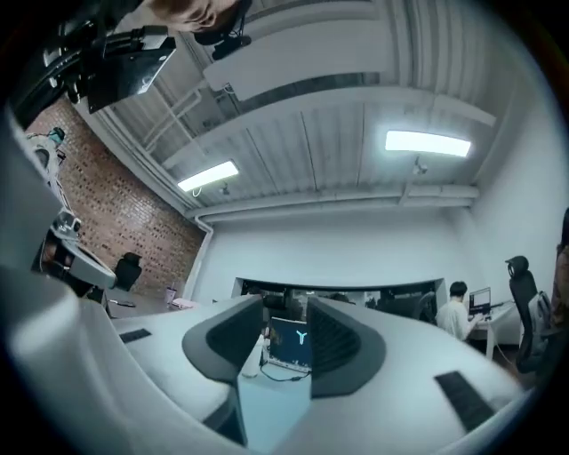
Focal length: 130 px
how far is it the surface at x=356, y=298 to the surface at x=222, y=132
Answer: 2.71 meters
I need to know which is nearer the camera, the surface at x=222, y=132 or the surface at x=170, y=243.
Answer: The surface at x=222, y=132
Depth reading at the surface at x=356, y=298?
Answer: 1.65 meters
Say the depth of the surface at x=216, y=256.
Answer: 2.47 meters
